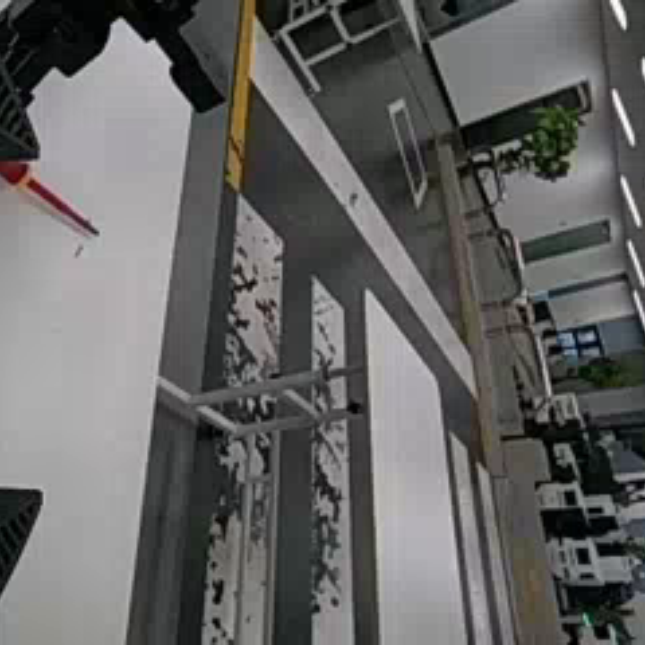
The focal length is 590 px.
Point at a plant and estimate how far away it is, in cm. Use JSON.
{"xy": [536, 157], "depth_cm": 801.5}
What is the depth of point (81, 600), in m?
0.499
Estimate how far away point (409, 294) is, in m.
4.871
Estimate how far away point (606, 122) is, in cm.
847.0
